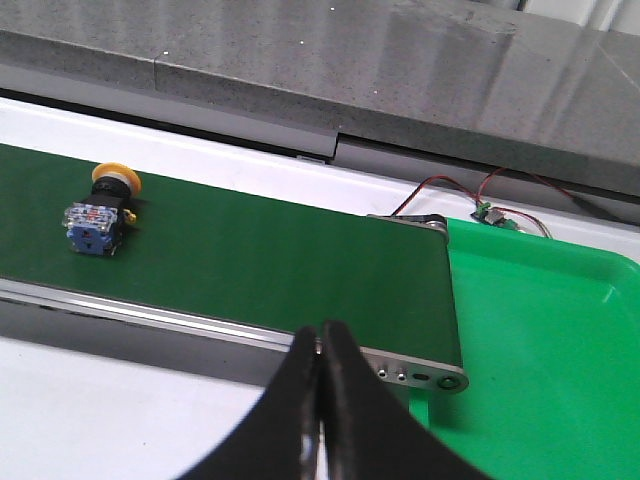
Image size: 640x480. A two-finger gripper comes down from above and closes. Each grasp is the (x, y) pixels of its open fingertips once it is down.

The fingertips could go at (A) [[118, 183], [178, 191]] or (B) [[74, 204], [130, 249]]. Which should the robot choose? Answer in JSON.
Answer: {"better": "B", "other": "finger_hits_object"}

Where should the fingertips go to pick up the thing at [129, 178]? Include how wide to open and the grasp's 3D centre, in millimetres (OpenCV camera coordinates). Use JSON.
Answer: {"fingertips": [[58, 206], [160, 222]], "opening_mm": 79, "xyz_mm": [-164, -11, 392]}

